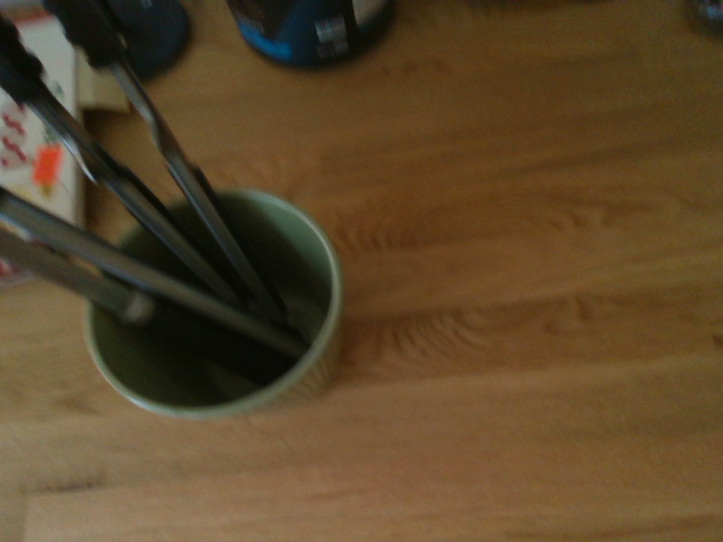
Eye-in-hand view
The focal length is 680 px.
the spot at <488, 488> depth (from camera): 0.380 meters
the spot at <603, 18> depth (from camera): 0.496 meters
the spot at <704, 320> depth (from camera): 0.403 meters
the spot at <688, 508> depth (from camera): 0.367 meters
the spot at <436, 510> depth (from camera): 0.378 meters
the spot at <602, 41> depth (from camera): 0.488 meters
